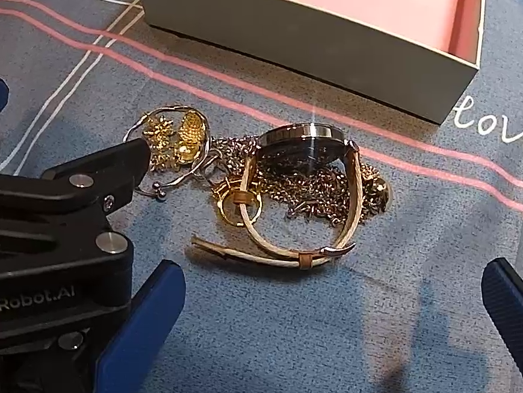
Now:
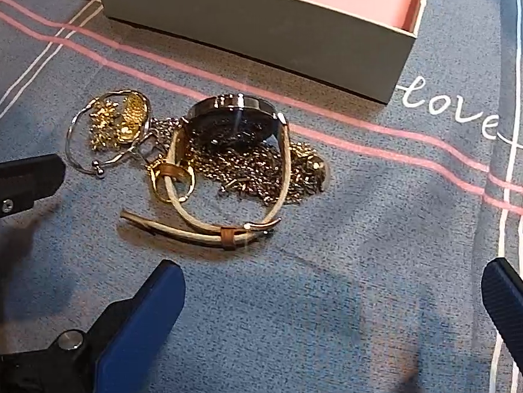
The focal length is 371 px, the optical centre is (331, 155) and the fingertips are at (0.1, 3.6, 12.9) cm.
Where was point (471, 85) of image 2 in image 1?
[514, 104]
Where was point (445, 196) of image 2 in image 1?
[493, 214]
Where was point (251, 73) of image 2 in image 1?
[308, 90]
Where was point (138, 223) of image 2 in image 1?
[212, 250]
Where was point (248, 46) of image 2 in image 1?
[302, 63]
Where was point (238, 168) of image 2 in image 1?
[304, 190]
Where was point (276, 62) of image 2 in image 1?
[332, 80]
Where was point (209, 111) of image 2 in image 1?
[282, 140]
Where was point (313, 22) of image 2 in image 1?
[378, 47]
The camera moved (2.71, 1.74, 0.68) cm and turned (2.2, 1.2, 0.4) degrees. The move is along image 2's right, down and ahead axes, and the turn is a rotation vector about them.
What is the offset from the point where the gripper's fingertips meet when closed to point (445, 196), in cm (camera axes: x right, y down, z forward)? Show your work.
In image 1: (493, 214)
Lens distortion: too large to triangulate
Estimated depth ≈ 17.8 cm
Right of the camera ≈ 5.7 cm
Down from the camera ≈ 2.1 cm
Offset = (right, down, depth) - fingertips = (5.7, 2.1, 17.8) - (0.1, 3.6, 12.9) = (5.6, -1.5, 4.9) cm
Between the fingers? no
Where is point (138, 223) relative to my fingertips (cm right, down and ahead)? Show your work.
In image 1: (212, 250)
Lens distortion: too large to triangulate
Estimated depth ≈ 13.7 cm
Right of the camera ≈ -8.0 cm
Down from the camera ≈ 2.8 cm
Offset = (right, down, depth) - fingertips = (-8.0, 2.8, 13.7) - (0.1, 3.6, 12.9) = (-8.1, -0.8, 0.8) cm
Between the fingers? no
